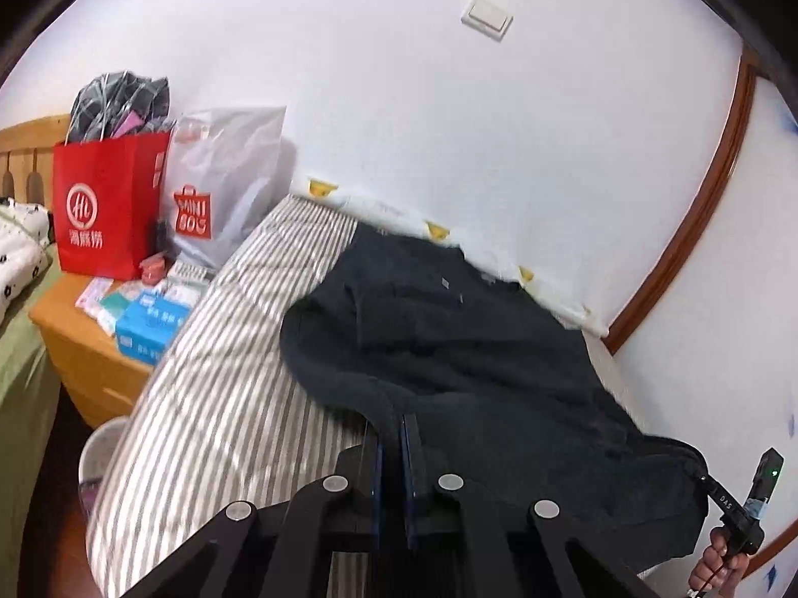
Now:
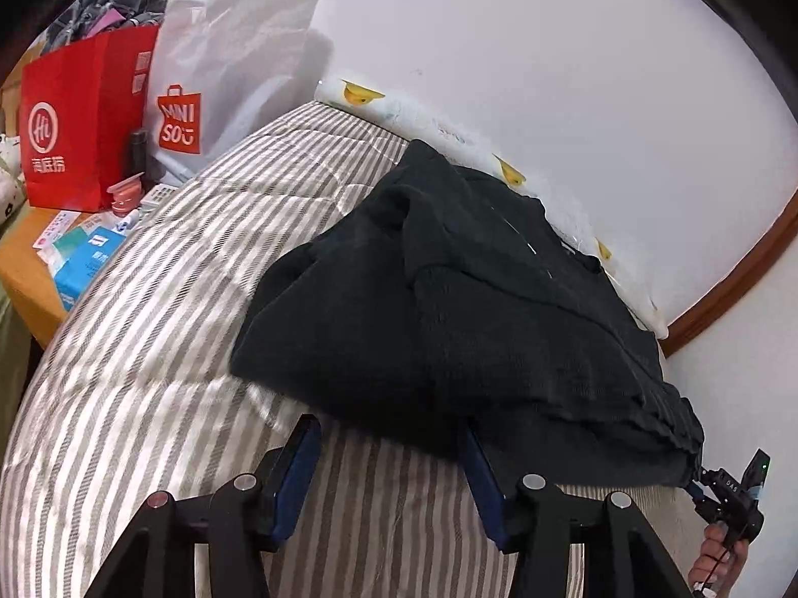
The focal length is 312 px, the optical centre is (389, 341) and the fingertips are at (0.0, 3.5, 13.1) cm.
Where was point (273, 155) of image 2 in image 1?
[274, 243]
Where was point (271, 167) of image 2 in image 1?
[274, 251]
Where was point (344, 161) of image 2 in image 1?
[316, 243]
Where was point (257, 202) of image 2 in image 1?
[272, 275]
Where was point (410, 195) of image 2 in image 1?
[358, 264]
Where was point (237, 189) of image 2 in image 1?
[258, 268]
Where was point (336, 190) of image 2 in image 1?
[314, 264]
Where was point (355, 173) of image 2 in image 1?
[324, 250]
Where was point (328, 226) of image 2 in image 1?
[312, 289]
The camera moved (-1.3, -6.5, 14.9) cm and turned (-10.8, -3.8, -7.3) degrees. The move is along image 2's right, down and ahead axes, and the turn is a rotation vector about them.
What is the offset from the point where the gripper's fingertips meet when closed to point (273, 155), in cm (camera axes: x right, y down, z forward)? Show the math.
In image 1: (274, 243)
Lens distortion: too large to triangulate
Estimated depth ≈ 20.8 cm
Right of the camera ≈ -9.4 cm
Down from the camera ≈ -15.1 cm
From the fingertips = (right, down, depth) - fingertips = (-9.4, -15.1, 20.8) - (0.0, 3.5, 13.1) = (-9.4, -18.6, 7.7) cm
Between the fingers? no
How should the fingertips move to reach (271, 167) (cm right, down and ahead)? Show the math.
In image 1: (274, 251)
Lens distortion: too large to triangulate
Estimated depth ≈ 19.8 cm
Right of the camera ≈ -9.0 cm
Down from the camera ≈ -13.3 cm
From the fingertips = (right, down, depth) - fingertips = (-9.0, -13.3, 19.8) - (0.0, 3.5, 13.1) = (-9.0, -16.8, 6.7) cm
Between the fingers? no
